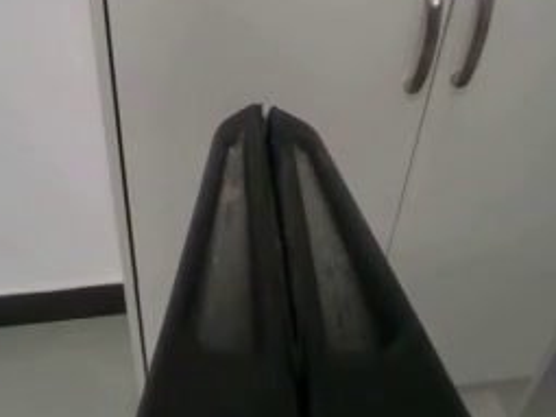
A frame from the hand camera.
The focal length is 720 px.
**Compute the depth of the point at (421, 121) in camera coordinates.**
0.563 m

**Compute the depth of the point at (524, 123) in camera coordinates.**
0.593 m

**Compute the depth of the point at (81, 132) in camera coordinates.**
0.819 m

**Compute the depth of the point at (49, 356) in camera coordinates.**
0.999 m

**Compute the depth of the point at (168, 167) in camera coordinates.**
0.524 m

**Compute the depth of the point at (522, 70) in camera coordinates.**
0.551 m

